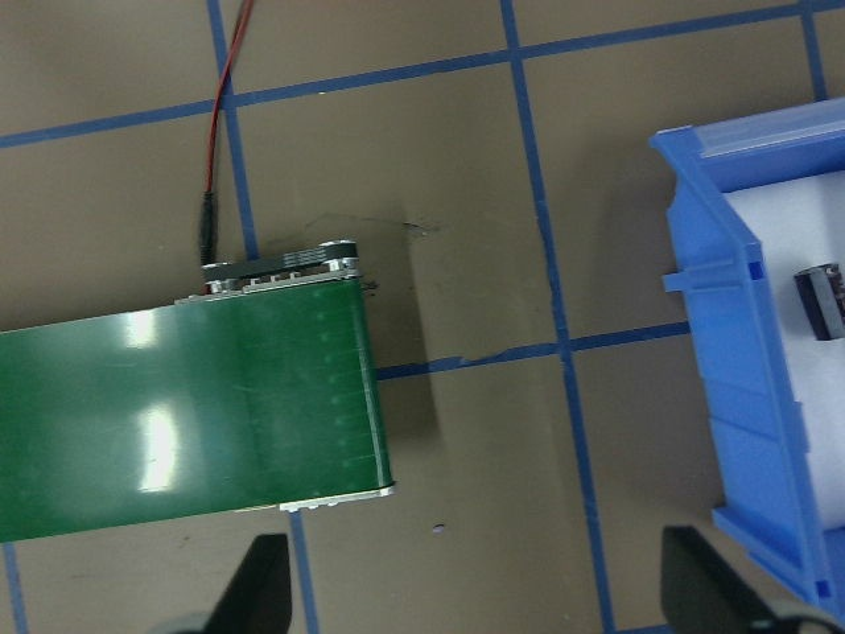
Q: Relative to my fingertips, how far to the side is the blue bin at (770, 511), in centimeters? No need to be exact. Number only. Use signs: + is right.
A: 22
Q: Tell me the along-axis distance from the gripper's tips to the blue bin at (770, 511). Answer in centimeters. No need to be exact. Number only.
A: 24
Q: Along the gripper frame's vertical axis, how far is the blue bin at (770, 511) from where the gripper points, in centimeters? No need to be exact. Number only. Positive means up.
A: -9
